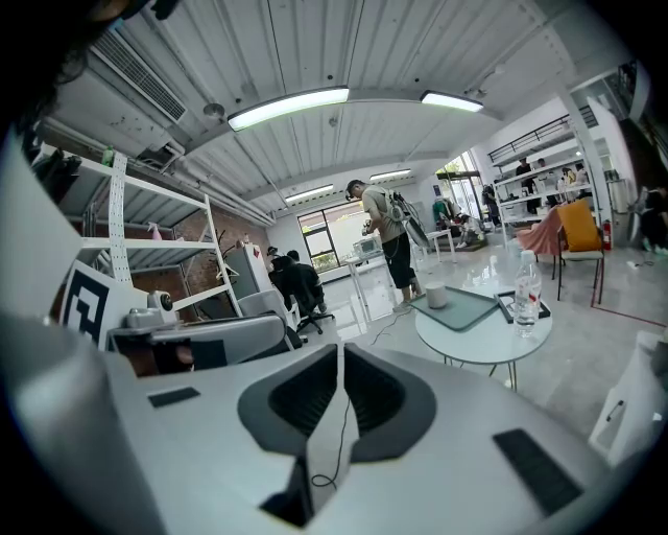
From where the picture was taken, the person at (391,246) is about 1.79 m away.
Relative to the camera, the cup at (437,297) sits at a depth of 0.57 m.
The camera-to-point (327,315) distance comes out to 2.41 m.
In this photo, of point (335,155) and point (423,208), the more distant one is point (423,208).
